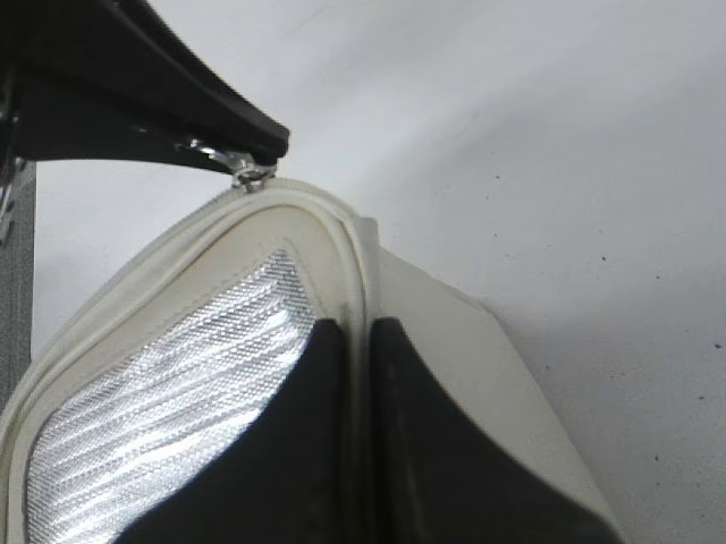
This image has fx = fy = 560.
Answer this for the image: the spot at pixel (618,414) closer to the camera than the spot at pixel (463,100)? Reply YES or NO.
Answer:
YES
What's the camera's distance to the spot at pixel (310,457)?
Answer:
It's 7.2 cm away.
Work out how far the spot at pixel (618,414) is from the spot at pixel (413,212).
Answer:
approx 14.2 cm
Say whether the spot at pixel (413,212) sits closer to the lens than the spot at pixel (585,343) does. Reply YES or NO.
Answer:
NO
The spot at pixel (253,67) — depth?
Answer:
It's roughly 40.5 cm from the lens.
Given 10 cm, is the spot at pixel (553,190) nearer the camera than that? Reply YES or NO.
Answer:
NO
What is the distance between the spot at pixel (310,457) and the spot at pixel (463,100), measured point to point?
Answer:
They're about 27.4 cm apart.
